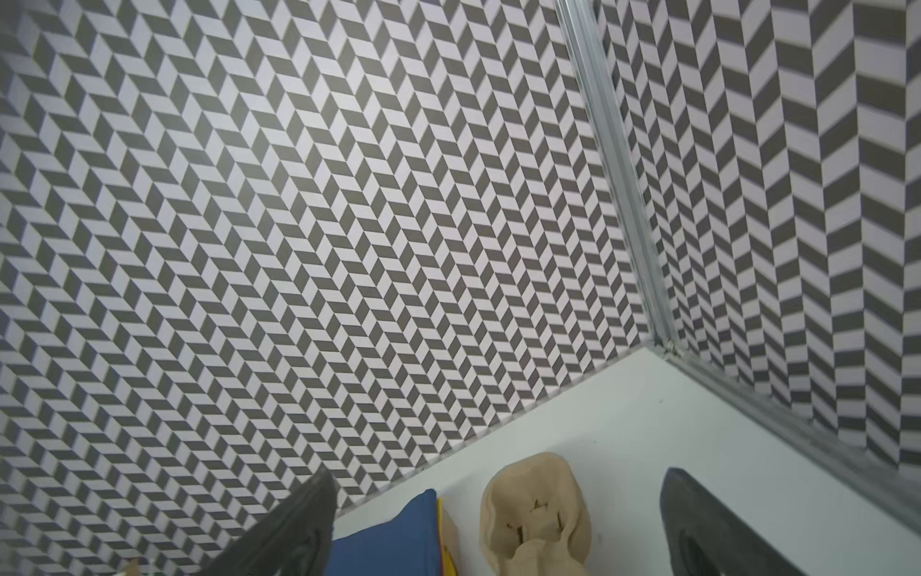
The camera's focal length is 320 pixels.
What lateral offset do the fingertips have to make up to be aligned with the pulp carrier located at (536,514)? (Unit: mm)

right: 57 millimeters

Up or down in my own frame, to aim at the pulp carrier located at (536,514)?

down

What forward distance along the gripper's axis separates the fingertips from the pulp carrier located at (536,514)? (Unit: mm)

148 millimeters

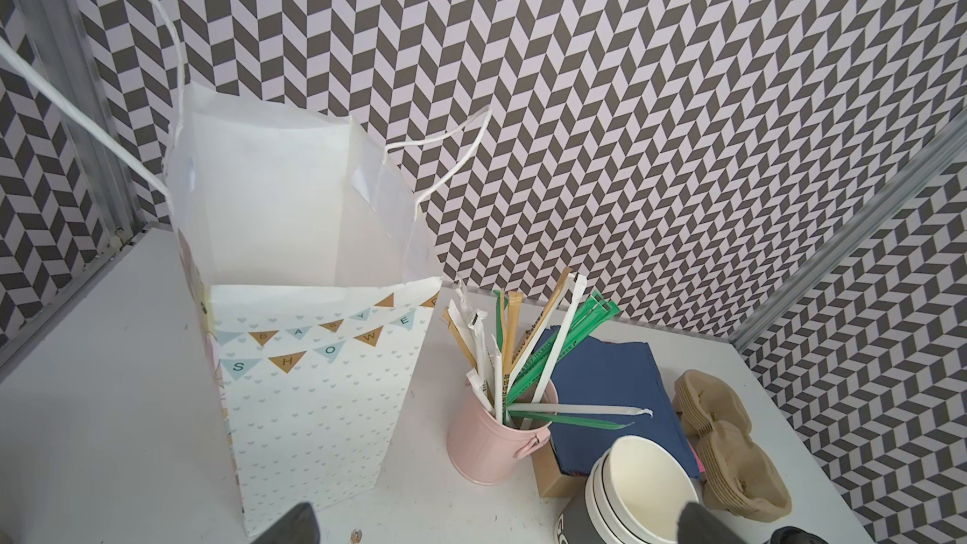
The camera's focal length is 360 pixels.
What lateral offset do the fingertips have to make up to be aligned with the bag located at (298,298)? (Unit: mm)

left: 86 millimeters

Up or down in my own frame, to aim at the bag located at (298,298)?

up

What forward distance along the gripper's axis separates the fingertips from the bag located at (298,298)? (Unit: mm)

91 millimeters

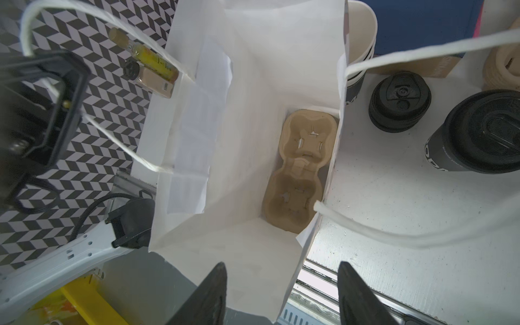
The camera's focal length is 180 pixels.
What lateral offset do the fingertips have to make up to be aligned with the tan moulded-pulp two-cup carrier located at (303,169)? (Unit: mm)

right: 64 millimeters

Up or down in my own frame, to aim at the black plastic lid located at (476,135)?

up

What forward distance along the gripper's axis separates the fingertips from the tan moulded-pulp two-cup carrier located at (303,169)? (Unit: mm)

244 millimeters

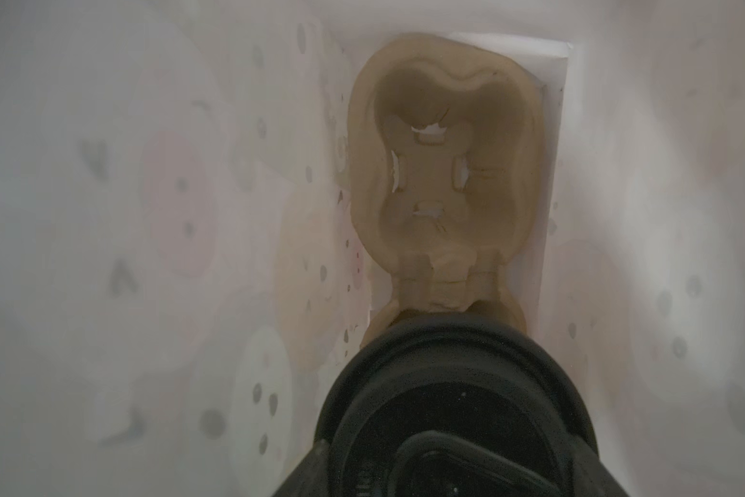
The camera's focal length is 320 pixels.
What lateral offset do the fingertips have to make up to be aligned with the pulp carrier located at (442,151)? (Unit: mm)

right: 11 millimeters

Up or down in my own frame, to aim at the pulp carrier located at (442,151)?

up

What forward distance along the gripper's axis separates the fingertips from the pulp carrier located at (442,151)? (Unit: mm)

157 millimeters

